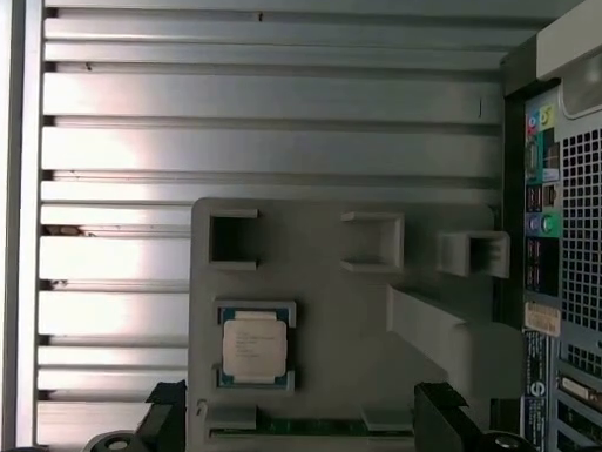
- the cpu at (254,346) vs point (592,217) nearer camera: Point (592,217)
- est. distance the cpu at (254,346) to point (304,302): 0.047 metres
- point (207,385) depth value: 0.327 metres
